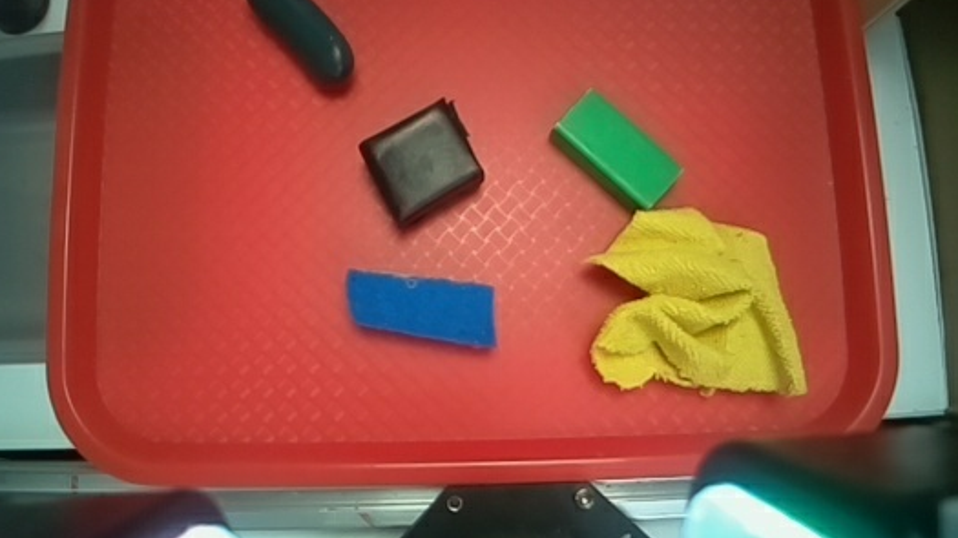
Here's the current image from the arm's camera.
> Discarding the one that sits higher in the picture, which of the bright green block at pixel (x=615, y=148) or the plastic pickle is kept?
the bright green block
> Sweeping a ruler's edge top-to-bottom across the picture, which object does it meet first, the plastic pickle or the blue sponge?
the plastic pickle
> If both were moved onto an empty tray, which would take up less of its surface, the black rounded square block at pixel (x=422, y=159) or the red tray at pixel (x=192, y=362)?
the black rounded square block
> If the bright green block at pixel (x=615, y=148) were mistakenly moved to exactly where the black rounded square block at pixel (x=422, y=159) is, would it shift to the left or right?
left
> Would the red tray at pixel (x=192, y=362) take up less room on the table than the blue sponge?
no
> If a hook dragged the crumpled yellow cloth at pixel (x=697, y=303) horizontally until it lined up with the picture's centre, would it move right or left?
left
